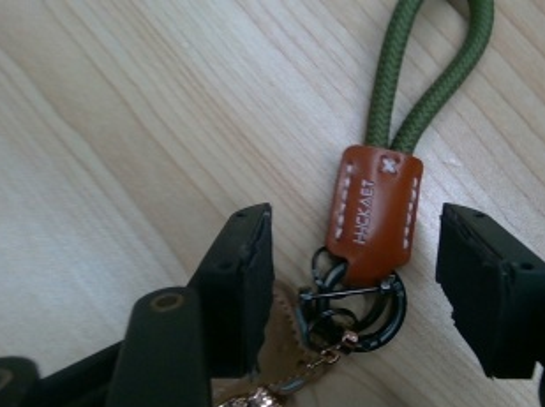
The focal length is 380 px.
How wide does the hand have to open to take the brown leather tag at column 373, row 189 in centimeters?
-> 2.5 cm
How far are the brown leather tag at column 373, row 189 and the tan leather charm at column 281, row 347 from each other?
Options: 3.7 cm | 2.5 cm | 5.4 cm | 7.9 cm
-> 5.4 cm
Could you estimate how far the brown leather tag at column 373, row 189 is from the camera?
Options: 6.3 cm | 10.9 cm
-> 10.9 cm
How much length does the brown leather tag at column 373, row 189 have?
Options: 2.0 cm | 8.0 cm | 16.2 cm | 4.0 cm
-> 4.0 cm
